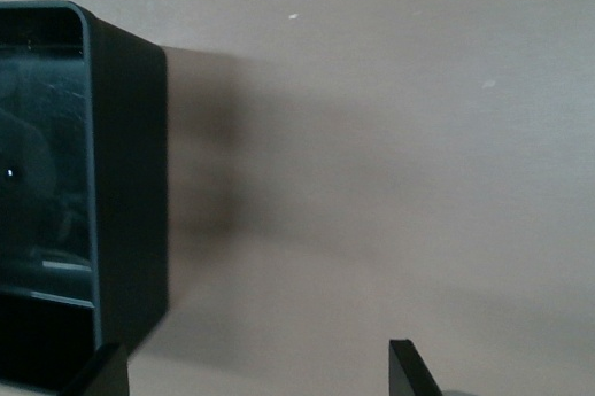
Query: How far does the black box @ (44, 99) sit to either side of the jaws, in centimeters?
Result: left: 19.0 centimeters
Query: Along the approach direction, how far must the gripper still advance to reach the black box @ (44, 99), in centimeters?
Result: 21.9 centimeters
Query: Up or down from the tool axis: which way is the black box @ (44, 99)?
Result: up
